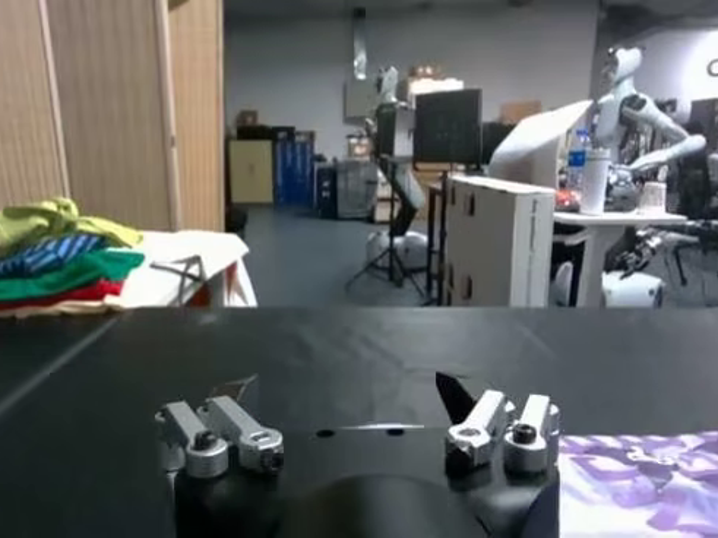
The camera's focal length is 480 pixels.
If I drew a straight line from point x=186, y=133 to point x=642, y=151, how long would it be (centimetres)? Approximately 245.9 cm.
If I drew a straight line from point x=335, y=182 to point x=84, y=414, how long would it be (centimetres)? Approximately 639.7 cm.
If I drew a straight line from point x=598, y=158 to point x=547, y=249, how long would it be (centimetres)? Approximately 31.4 cm.
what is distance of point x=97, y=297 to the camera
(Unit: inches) Approximately 24.9 in.
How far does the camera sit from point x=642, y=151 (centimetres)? Approximately 277.7 cm.
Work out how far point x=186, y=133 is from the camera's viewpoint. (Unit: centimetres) Approximately 212.0 cm.
